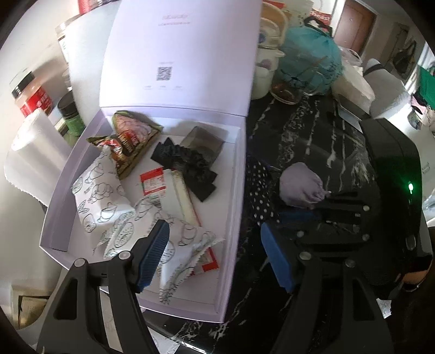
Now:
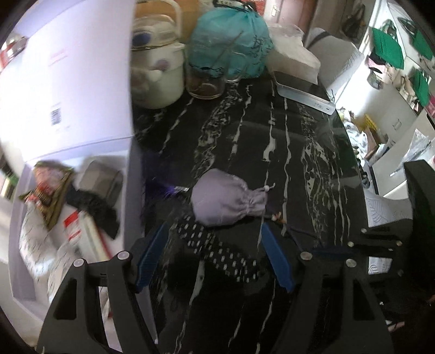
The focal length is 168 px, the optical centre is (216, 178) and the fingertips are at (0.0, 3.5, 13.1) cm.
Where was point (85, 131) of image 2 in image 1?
[198, 96]
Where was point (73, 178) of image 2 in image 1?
[161, 137]
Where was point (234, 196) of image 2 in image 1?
[313, 188]
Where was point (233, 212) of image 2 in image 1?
[308, 200]
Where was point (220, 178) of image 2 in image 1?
[306, 171]
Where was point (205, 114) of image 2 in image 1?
[283, 115]
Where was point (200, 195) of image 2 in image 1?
[288, 178]
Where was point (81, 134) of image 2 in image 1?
[192, 98]
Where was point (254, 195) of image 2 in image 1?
[324, 193]
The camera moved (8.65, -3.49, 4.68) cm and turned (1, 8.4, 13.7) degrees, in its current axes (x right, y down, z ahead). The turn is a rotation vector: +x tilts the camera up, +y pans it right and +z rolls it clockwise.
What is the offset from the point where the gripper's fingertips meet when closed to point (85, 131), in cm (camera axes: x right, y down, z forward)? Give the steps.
In image 1: (198, 96)
Lens distortion: too large to triangulate
Estimated depth ≈ 16.3 cm
Right of the camera ≈ -17.3 cm
Down from the camera ≈ -6.2 cm
Offset = (right, down, depth) − fingertips = (-17.3, -6.2, 16.3) − (0.0, 3.5, 13.1) = (-17.3, -9.7, 3.2) cm
Between the fingers? no
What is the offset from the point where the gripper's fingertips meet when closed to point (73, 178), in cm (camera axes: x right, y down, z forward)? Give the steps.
In image 1: (161, 137)
Lens distortion: too large to triangulate
Estimated depth ≈ 19.6 cm
Right of the camera ≈ -23.0 cm
Down from the camera ≈ 0.0 cm
Offset = (right, down, depth) − fingertips = (-23.0, 0.0, 19.6) − (0.0, 3.5, 13.1) = (-23.0, -3.5, 6.5) cm
Between the fingers? no
